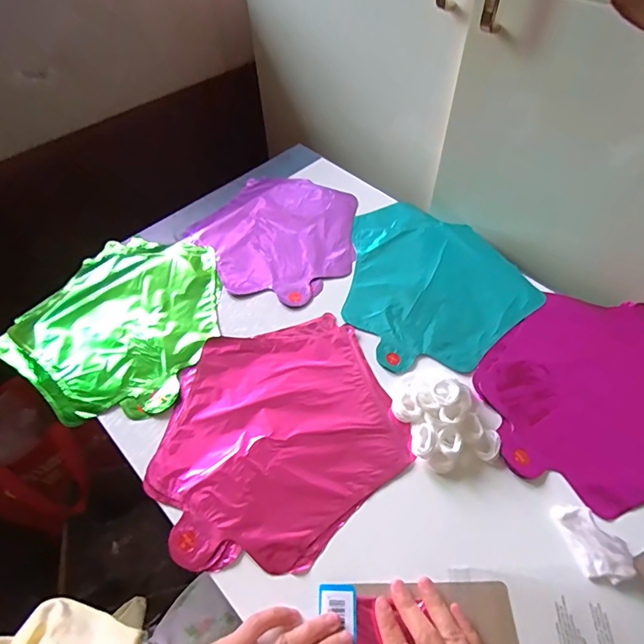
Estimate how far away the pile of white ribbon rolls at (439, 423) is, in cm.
41.9
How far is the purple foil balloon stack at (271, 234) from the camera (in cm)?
60.5
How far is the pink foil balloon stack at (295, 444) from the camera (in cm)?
42.6
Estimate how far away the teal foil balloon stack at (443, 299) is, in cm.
55.7
